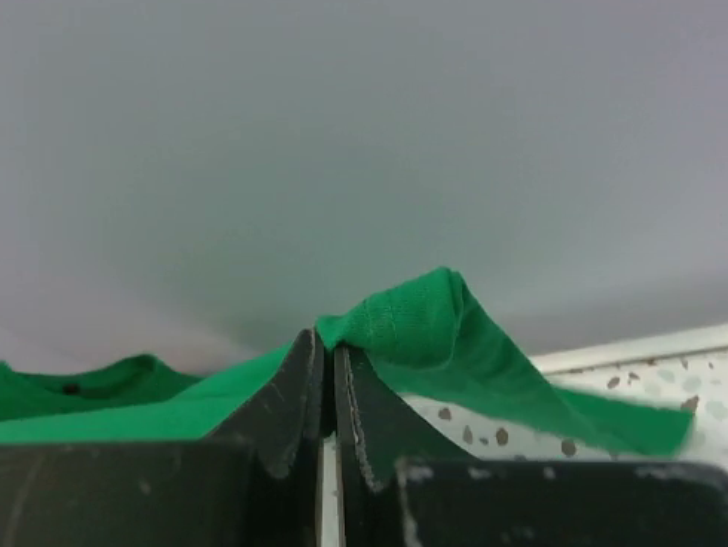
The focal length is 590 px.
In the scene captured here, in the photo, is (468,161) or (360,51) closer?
(360,51)

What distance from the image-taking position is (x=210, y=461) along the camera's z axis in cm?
3.3

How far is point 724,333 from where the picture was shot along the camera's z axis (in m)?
0.52

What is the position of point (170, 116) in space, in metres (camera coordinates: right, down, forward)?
(-0.128, -0.103, 0.378)

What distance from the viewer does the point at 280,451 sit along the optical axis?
0.242 ft

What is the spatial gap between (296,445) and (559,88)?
30.1 centimetres

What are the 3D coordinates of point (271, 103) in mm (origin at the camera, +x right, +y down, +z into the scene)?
(-57, -105, 358)

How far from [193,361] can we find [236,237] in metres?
0.35

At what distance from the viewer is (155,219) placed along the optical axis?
1.586 feet

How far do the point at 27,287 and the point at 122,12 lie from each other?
0.44 metres

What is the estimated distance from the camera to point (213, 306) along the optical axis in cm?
62.0

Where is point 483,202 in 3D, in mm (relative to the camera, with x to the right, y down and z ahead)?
(84, -50, 416)

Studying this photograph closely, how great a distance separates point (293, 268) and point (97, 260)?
8.01 inches

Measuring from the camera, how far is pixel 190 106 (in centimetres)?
36.8

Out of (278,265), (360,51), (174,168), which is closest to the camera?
(360,51)

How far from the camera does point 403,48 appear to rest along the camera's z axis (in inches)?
12.33

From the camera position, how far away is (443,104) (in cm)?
34.3

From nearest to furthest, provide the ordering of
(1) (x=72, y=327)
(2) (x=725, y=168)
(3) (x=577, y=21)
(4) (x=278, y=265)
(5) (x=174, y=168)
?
(3) (x=577, y=21) → (2) (x=725, y=168) → (5) (x=174, y=168) → (4) (x=278, y=265) → (1) (x=72, y=327)

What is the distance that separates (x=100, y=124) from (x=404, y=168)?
8.34 inches

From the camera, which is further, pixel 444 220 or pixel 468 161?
pixel 444 220

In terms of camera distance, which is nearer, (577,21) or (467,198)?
(577,21)

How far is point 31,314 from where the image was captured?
2.371ft

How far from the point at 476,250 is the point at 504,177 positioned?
88 millimetres
